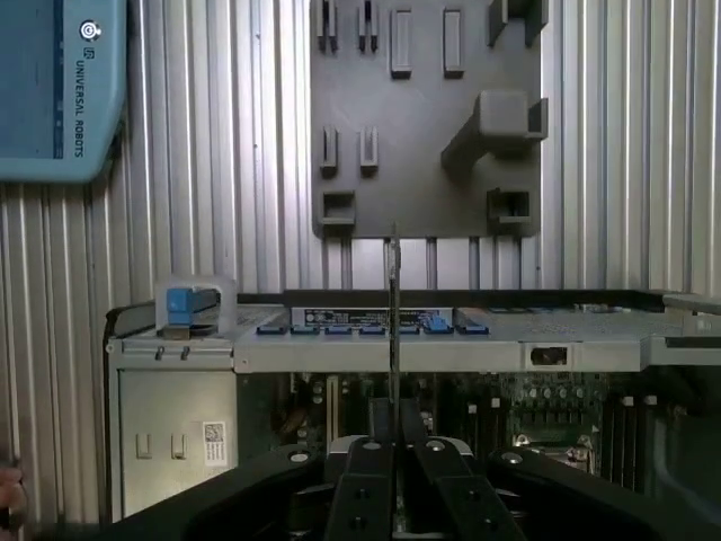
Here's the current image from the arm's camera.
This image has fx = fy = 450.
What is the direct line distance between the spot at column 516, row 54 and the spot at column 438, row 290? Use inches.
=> about 8.8 in
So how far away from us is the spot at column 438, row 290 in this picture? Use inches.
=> about 15.7 in
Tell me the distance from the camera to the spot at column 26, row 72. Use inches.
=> about 14.4 in
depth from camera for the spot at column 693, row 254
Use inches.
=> about 16.0 in
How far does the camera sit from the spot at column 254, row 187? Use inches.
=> about 16.0 in
